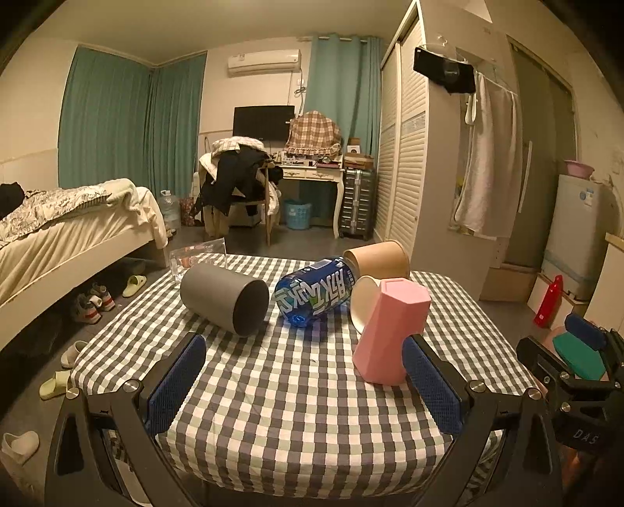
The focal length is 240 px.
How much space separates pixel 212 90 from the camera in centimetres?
231.8

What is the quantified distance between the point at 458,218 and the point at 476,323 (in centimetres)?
107.7

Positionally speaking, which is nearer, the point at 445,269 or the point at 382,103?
the point at 445,269

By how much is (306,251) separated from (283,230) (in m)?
0.606

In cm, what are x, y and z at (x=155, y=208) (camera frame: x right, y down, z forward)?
(-97.6, -38.8, 134.0)

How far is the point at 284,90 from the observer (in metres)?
2.250

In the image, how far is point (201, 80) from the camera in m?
2.268

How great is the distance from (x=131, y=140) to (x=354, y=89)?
9.790 ft

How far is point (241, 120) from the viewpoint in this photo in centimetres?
240.4

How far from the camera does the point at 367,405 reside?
0.618ft

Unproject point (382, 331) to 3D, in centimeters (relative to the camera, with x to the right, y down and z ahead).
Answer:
(7.0, 5.7, 20.0)

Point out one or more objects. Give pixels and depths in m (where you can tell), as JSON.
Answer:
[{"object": "checked tablecloth", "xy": [297, 393], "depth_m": 0.199}, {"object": "pink faceted cup", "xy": [390, 330], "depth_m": 0.194}, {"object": "blue can", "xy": [316, 291], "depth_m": 0.273}, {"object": "bed", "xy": [57, 234]}, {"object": "clear plastic box", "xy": [196, 259]}, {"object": "grey cup", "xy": [224, 298], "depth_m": 0.243}]

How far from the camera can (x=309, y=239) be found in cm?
232.0

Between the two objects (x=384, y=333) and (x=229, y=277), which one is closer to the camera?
(x=384, y=333)

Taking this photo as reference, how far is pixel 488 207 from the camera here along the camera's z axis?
40.29 inches

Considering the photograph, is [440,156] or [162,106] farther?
[162,106]

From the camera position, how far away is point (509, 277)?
4.077ft

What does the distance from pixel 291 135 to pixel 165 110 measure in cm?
201.4
